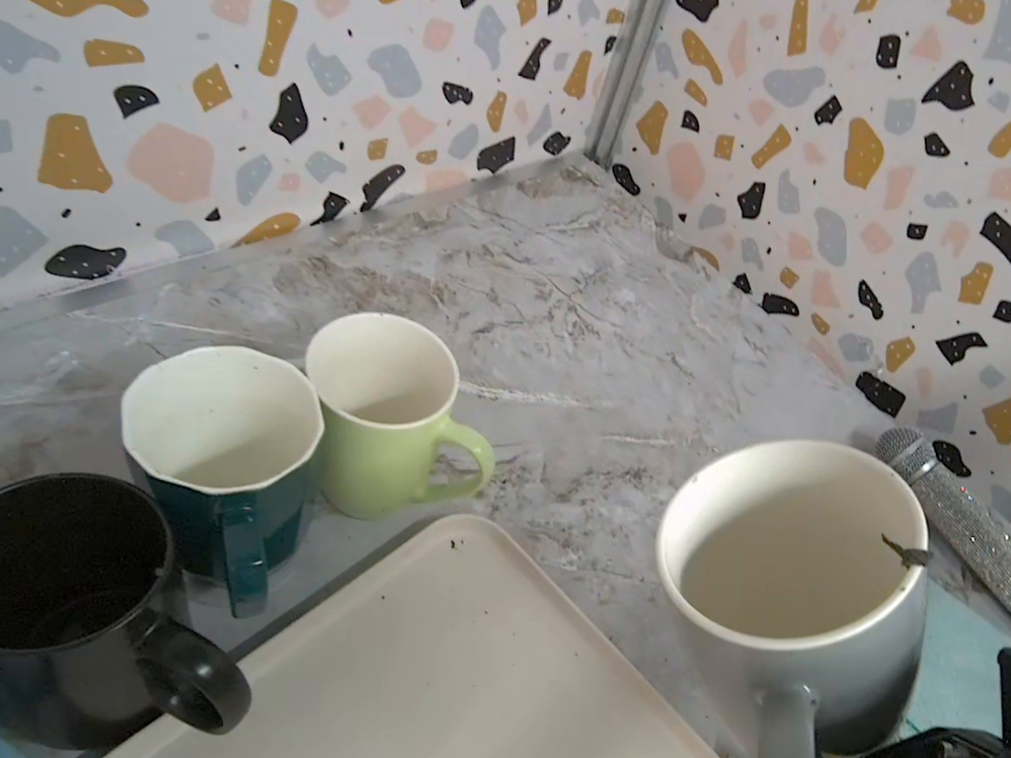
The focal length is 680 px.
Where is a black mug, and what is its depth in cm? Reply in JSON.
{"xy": [55, 592], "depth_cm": 32.5}
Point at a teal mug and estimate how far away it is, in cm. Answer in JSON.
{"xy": [223, 409], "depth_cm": 34.9}
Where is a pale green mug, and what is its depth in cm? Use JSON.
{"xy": [379, 359], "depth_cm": 41.6}
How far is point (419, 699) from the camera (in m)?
0.38
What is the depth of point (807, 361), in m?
0.72
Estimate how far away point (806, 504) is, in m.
0.24
